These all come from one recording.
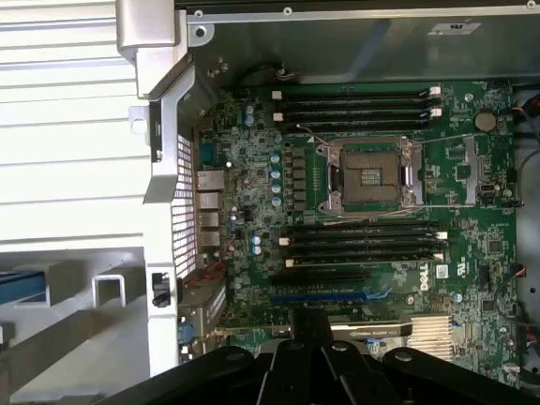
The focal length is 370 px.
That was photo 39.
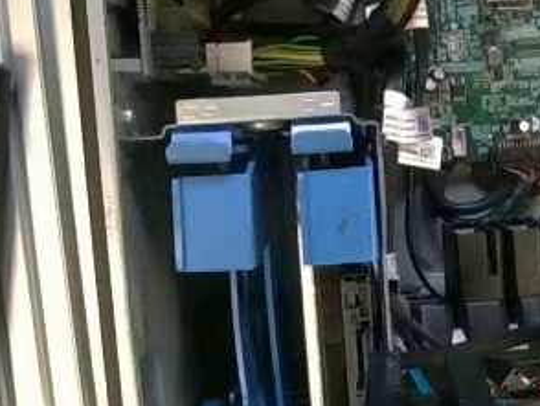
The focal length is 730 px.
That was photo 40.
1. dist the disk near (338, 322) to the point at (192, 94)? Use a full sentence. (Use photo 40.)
Measured point to point, the disk near (338, 322) and the point at (192, 94) are 0.088 m apart.
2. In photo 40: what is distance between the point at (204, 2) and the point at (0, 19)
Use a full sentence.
The point at (204, 2) and the point at (0, 19) are 0.149 m apart.
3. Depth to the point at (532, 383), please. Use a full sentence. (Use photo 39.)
The point at (532, 383) appears at a camera distance of 0.355 m.
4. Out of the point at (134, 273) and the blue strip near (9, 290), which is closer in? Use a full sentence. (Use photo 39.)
Between the point at (134, 273) and the blue strip near (9, 290), the lens is nearest to the blue strip near (9, 290).
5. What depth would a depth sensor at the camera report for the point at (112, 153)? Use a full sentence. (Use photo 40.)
The distance from the camera to the point at (112, 153) comes out to 0.189 m.
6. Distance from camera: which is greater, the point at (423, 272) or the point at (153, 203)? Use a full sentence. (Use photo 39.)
Of the point at (423, 272) and the point at (153, 203), the one sitting further away is the point at (423, 272).
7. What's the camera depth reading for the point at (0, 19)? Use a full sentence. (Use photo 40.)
The point at (0, 19) appears at a camera distance of 0.363 m.
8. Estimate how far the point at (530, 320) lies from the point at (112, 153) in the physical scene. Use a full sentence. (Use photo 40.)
The point at (112, 153) and the point at (530, 320) are 0.162 m apart.
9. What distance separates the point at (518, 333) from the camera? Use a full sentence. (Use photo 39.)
Relative to the camera, the point at (518, 333) sits at a depth of 0.353 m.
